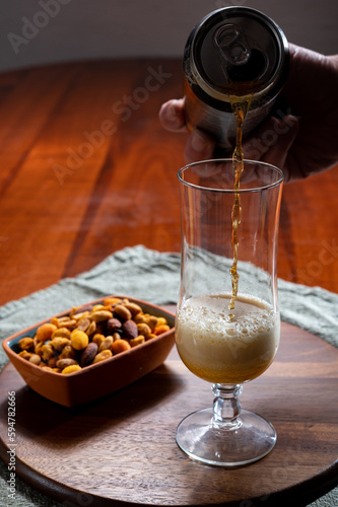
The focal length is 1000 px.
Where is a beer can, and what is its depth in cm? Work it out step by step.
Location: (232, 70)
Edge pixels: (212, 135), (253, 9)
Size in pixels = sqrt((253 - 212)^2 + (135 - 9)^2) = 133 px
True size: about 8.0 cm
Depth = focal length * true size / size in pixels = 1000 * 8.0 / 133 = 60.2 cm
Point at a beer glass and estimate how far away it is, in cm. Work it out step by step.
Location: (227, 302)
Edge pixels: (224, 463), (230, 159)
Size in pixels = sqrt((230 - 224)^2 + (463 - 159)^2) = 304 px
True size: about 19.3 cm
Depth = focal length * true size / size in pixels = 1000 * 19.3 / 304 = 63.5 cm
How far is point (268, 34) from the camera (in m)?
0.603
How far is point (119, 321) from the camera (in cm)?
71.9
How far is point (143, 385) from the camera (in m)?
0.711
